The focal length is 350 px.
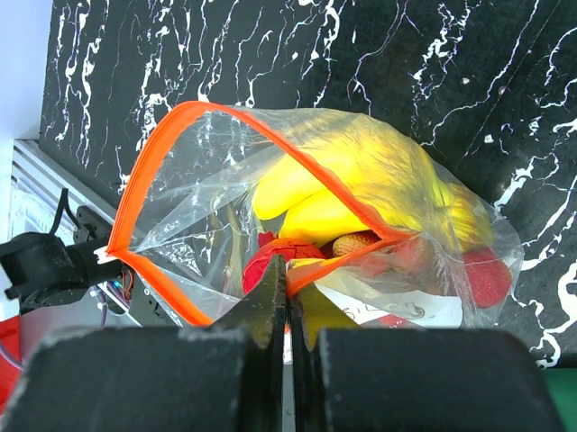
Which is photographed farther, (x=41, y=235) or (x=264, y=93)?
(x=41, y=235)

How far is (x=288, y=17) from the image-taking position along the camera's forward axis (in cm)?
33.3

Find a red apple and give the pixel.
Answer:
[257,269]

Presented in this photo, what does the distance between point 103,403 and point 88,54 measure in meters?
0.579

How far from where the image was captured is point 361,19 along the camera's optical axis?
11.88 inches

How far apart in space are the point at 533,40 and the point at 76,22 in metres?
0.546

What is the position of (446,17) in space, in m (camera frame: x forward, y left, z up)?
(0.271, -0.120, 0.157)

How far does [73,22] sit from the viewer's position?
1.593ft

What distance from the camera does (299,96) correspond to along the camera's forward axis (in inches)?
13.46

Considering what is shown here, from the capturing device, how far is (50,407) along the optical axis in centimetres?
3.0

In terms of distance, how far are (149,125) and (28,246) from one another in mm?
199

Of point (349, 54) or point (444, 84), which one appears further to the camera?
point (349, 54)

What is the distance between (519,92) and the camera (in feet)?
0.844

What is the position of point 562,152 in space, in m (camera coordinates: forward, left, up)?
(0.251, -0.194, 0.049)

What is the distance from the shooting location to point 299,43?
33.2 centimetres

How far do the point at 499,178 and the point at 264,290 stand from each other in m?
0.245

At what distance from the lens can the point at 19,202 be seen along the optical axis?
642 millimetres

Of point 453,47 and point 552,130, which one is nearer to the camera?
point 552,130
